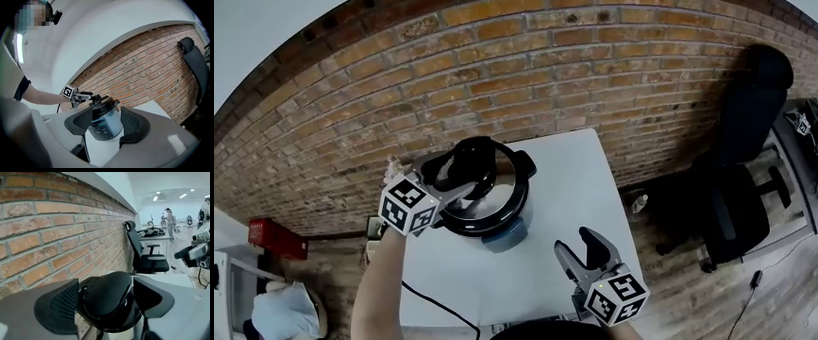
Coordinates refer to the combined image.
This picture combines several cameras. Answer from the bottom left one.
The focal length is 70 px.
How far away from the viewer does point x=101, y=223 sit in centimeters? Round it. Write numbers in words. -> Fifty-five centimetres.
What's the 3D distance point x=120, y=241 to point x=62, y=221 in centimeters? Round it. Write numbers in words. -> Seventy-five centimetres.
Relative to the camera, is point x=120, y=241 nearer than point x=55, y=247? -> No.
How far from the camera would you say point x=116, y=194 is in centimeters? Round it. Write numbers in words. -> Fifty-seven centimetres.
